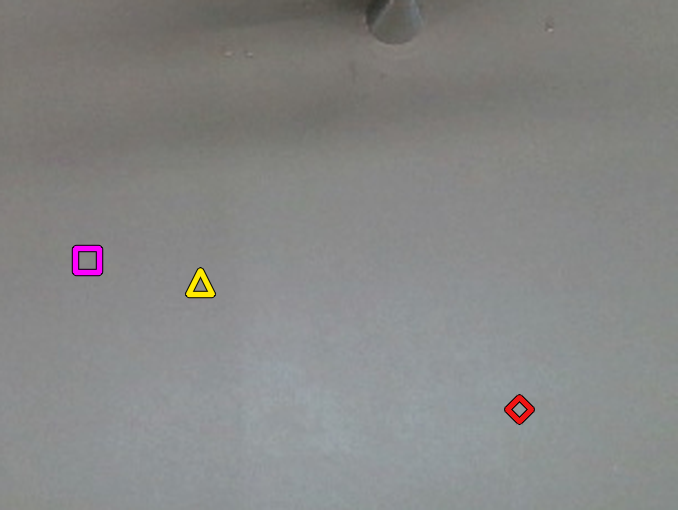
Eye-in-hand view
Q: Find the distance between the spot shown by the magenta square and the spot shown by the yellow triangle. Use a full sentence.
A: The spot shown by the magenta square and the spot shown by the yellow triangle sit about 3 inches from each other.
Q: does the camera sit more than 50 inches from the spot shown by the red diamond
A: no
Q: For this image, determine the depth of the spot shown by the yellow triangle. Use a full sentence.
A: From the look of it, the spot shown by the yellow triangle is 24 inches from the camera.
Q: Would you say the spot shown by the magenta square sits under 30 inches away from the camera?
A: yes
